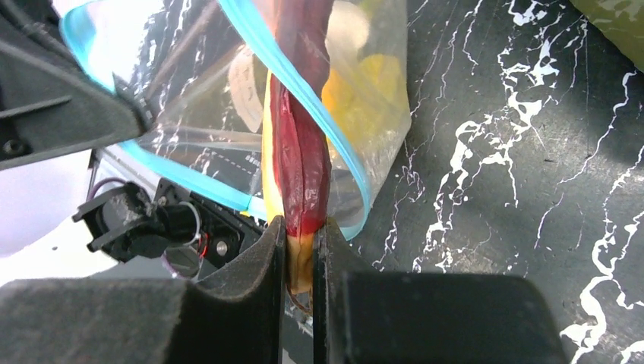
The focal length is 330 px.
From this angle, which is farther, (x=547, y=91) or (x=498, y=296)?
(x=547, y=91)

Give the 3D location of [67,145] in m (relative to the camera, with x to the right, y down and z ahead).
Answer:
(-0.122, -0.019, 0.156)

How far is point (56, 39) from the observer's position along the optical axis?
0.500 feet

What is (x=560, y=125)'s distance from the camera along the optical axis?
277mm

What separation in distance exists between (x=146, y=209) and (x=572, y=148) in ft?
1.477

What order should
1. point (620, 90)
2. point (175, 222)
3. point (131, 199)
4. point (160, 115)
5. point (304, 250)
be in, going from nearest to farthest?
point (304, 250) → point (160, 115) → point (620, 90) → point (131, 199) → point (175, 222)

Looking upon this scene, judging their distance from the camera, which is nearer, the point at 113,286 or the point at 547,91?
the point at 113,286

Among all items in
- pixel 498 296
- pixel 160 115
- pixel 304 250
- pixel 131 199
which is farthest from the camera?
pixel 131 199

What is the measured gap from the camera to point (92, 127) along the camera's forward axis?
148 mm

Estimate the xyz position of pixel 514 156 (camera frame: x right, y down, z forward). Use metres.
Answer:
(0.173, -0.026, 0.294)

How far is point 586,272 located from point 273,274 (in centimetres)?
30.2

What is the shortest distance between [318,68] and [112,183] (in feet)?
2.094

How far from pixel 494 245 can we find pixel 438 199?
0.065 metres

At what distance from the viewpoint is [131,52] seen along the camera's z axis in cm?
13.7

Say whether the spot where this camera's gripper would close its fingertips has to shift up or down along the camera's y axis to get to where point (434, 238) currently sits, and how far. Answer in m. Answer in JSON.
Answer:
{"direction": "down", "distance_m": 0.036}

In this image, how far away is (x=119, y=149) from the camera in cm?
61.6

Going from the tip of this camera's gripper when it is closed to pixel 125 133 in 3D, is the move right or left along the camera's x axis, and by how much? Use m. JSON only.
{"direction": "left", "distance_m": 0.079}

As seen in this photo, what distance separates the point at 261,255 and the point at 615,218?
300 millimetres

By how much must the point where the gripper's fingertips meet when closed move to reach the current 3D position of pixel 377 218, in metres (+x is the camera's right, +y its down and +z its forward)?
(0.069, 0.019, 0.210)

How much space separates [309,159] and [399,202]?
0.238 metres

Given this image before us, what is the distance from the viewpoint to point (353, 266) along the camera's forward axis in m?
0.087

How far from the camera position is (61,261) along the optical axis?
1.187ft

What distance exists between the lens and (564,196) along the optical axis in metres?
0.276

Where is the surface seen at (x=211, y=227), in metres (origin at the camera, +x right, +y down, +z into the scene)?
(-0.163, 0.063, 0.485)

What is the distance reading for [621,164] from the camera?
25.7 cm

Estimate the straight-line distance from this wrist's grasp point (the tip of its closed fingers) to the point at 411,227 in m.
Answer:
0.218

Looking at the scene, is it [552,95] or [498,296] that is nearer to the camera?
[498,296]
